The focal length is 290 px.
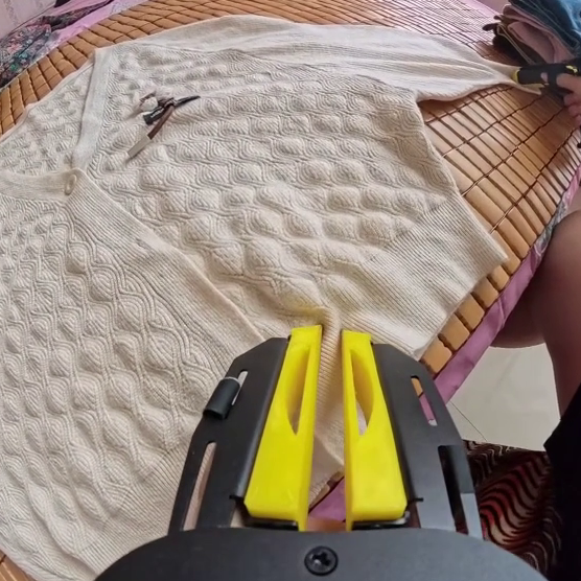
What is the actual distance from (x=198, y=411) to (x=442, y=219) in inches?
10.05

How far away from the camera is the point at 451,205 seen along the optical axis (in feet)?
0.80

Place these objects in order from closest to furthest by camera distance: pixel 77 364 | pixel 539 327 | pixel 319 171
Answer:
1. pixel 77 364
2. pixel 319 171
3. pixel 539 327

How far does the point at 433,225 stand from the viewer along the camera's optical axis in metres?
0.24

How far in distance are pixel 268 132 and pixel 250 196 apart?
86 millimetres

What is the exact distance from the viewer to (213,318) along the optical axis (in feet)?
0.68

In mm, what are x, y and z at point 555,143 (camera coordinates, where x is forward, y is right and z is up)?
(326, 419, 264)

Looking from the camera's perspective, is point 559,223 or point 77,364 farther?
point 559,223

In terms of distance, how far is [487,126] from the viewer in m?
0.32

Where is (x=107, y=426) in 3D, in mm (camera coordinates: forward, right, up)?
(181, -139, -94)

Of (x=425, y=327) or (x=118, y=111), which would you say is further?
(x=118, y=111)

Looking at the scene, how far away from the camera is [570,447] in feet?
0.63

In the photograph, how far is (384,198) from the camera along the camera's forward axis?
0.799ft

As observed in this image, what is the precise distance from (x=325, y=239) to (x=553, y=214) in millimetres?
313

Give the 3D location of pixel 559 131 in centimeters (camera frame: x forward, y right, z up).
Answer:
(34.3, 46.2, 31.2)

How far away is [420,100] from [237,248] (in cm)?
29.5

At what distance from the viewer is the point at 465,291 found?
21.9 cm

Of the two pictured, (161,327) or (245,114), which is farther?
(245,114)

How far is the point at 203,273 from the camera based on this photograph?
0.22m

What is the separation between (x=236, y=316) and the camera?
0.20m

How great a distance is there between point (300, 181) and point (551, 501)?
45.4 cm

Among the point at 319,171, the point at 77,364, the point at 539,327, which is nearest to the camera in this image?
the point at 77,364

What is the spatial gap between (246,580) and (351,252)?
0.707 ft
